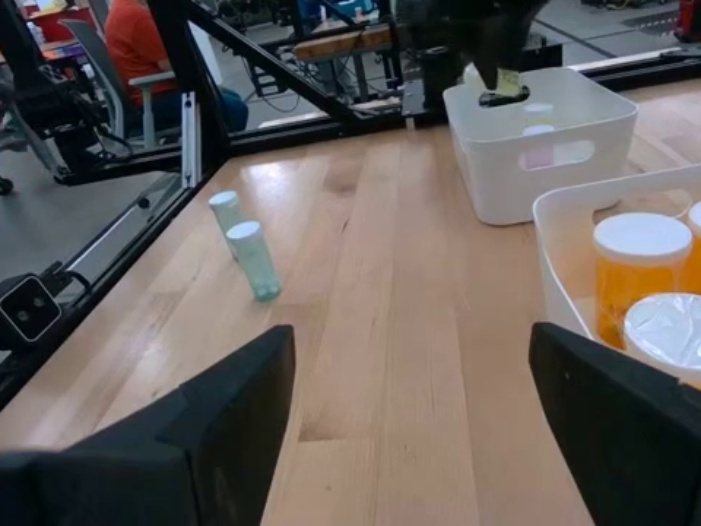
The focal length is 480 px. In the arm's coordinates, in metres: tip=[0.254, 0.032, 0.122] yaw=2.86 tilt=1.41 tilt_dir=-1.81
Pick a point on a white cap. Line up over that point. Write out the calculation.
White cap: at (643, 240)
Spot straight below the gripper: below the image
Error right in the image ≈ 0.114 m
Error up in the image ≈ 0.130 m
Image right, in the arm's axes = (cos(yaw), sin(yaw)) = (cos(2.86), sin(2.86)) = (-0.961, 0.278)
Image up, in the arm's axes = (-sin(yaw), cos(yaw)) = (-0.278, -0.961)
Move = error right × image right + error up × image up = 0.114 × (-0.961, 0.278) + 0.130 × (-0.278, -0.961) = (-0.146, -0.093) m
Goal = tip + move = (0.254, 0.032) + (-0.146, -0.093) = (0.108, -0.061) m
Distance to move = √((-0.146)² + (-0.093)²) = 0.173 m
Lined up to begin with (within 0.02 m)? 0.173 ≥ 0.02, so no
